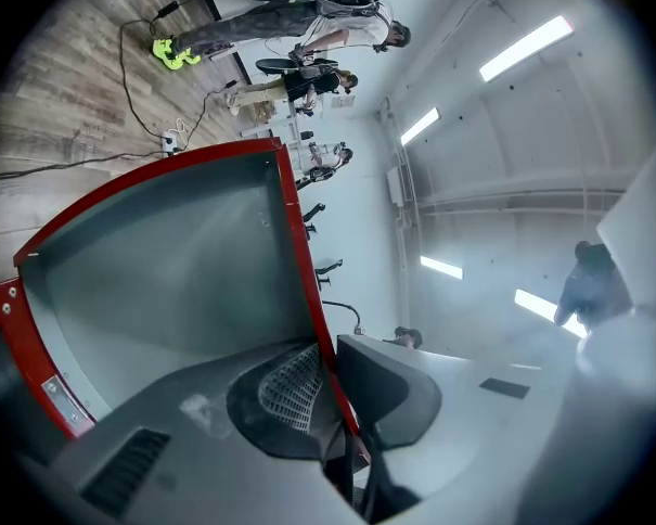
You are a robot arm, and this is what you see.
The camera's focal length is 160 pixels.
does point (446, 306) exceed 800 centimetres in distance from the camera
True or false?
false
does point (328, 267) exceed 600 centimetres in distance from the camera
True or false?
false
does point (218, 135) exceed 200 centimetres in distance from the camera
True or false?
false
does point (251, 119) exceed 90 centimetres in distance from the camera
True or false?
true
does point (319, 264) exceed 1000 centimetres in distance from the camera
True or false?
false
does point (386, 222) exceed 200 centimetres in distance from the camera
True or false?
true
